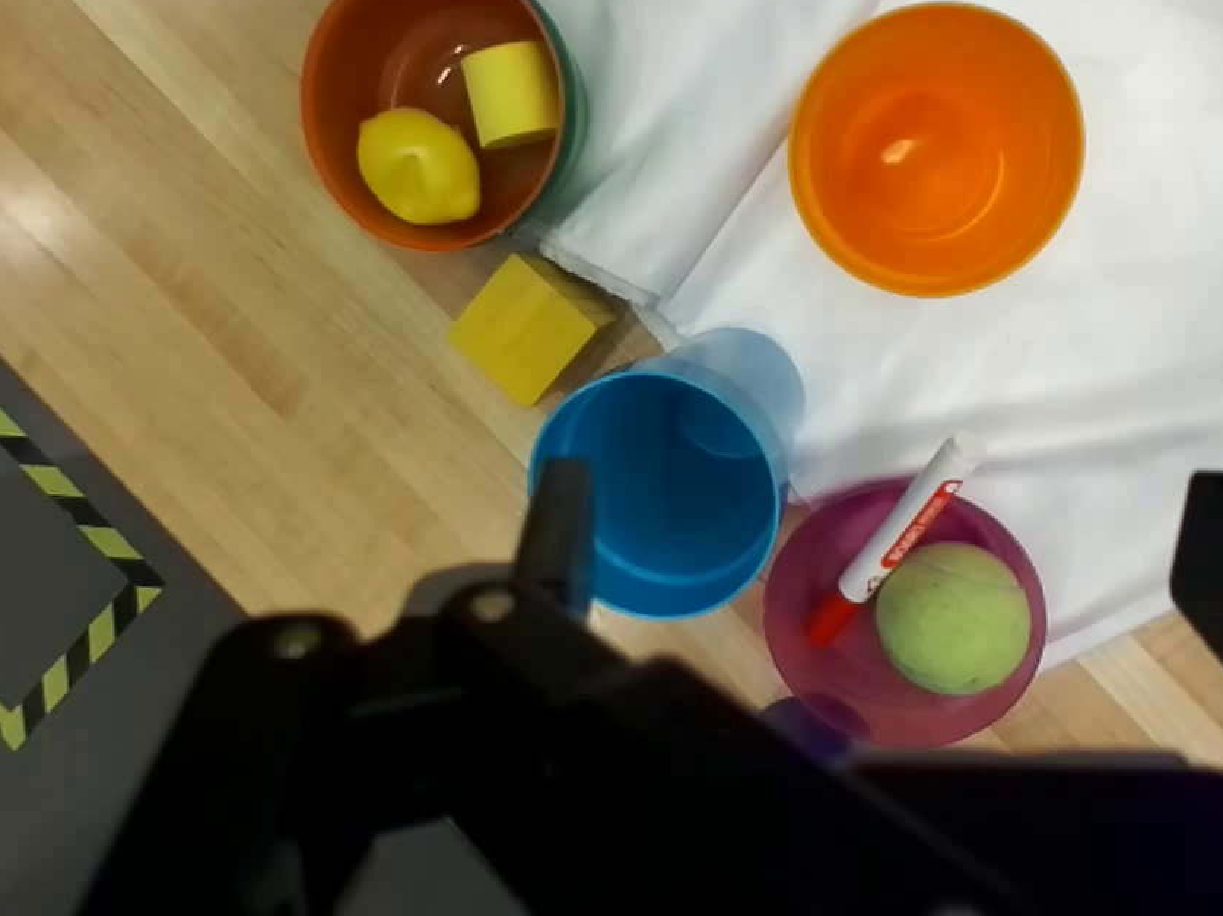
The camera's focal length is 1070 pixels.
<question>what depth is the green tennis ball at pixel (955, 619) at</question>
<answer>Approximately 17.2 in</answer>
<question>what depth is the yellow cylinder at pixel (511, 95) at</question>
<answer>Approximately 17.2 in</answer>
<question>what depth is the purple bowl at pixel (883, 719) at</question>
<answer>Approximately 19.0 in</answer>
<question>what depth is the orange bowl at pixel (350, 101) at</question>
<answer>Approximately 18.7 in</answer>
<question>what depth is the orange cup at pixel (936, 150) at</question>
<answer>Approximately 14.0 in</answer>
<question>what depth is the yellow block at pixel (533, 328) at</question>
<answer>Approximately 18.4 in</answer>
